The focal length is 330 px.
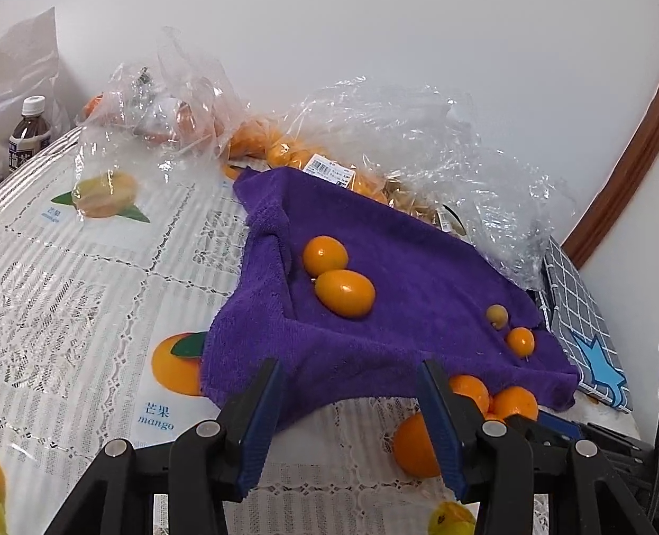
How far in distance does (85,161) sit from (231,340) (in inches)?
7.40

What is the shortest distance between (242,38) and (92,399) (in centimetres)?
46.2

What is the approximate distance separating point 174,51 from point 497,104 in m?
0.499

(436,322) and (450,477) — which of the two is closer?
(450,477)

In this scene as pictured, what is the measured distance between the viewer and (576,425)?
18.1cm

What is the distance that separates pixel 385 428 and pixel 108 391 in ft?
0.510

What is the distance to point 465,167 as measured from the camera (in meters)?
0.424

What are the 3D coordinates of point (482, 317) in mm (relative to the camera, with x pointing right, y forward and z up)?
(162, 317, -53)

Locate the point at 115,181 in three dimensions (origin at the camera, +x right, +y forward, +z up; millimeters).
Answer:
(-173, 215, 71)

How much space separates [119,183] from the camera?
22.0cm

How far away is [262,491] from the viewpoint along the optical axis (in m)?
0.118

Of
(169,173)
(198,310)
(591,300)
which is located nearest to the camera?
(198,310)

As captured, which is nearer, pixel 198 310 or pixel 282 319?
pixel 282 319

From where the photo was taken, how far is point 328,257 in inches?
9.37

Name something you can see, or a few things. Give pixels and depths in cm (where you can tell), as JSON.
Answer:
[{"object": "tablecloth", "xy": [65, 297]}, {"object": "bottle", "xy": [31, 128]}, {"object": "purple towel", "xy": [399, 287], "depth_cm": 30.0}]

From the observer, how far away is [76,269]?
0.156 metres

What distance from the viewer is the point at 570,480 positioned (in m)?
0.048

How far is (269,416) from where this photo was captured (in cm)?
9.2
